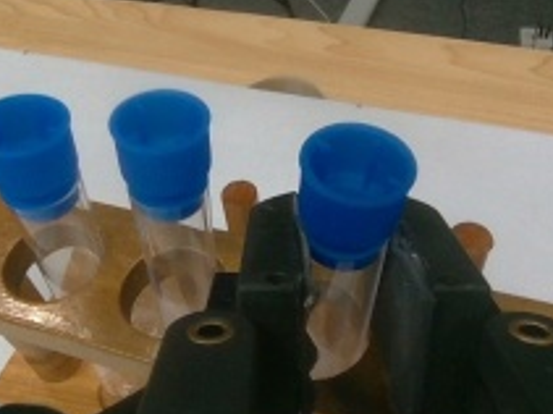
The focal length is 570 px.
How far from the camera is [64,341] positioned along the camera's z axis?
0.380 ft

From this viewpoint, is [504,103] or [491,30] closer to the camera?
[504,103]

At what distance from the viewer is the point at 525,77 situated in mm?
321

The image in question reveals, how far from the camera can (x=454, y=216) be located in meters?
0.235

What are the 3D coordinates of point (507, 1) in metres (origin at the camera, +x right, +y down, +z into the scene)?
(0.604, -0.538, 1.485)

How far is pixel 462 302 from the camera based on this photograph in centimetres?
7.1

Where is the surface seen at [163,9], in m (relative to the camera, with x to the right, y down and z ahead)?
(-0.078, -0.138, 0.398)

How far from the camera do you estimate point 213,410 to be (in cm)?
5.6

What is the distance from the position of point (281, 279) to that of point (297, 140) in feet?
0.656

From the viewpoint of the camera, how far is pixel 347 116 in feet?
0.919

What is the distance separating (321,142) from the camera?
73 millimetres

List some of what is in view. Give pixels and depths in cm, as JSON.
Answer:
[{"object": "blue cap", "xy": [355, 197], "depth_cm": 6.9}]

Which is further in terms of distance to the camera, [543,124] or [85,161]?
[543,124]

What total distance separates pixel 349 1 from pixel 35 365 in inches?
57.42

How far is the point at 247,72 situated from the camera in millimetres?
344

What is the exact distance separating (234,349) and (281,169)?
0.198m

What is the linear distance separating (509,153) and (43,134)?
21.6 centimetres
